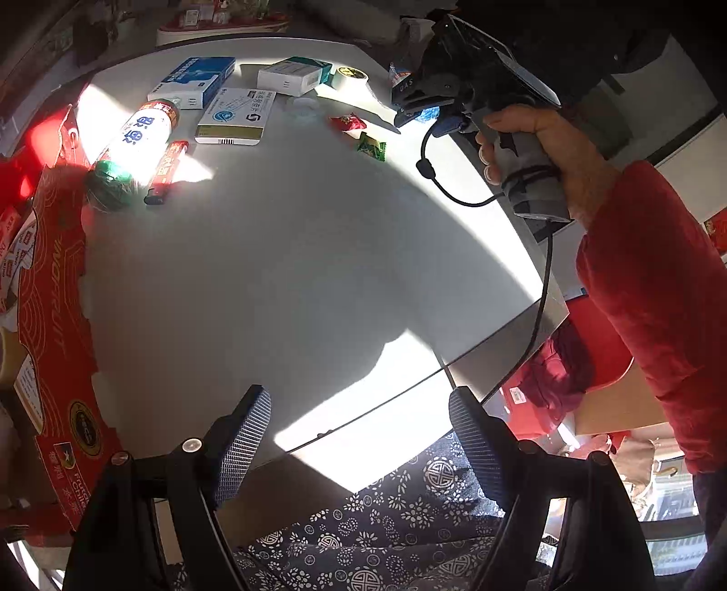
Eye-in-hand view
<question>please estimate depth for pixel (326, 207)
In cm, please. No need to be exact.</question>
<answer>23</answer>
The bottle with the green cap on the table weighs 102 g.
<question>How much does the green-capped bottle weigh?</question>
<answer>102 g</answer>
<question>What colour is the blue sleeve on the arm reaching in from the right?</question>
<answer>Red</answer>
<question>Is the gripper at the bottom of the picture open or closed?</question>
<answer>Open</answer>
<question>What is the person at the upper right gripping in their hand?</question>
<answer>A dark handheld device with a cable</answer>
<question>what is distance between the green candy at (371, 147) and the point at (282, 273)
In cm, please. No need to be exact.</question>
<answer>19</answer>
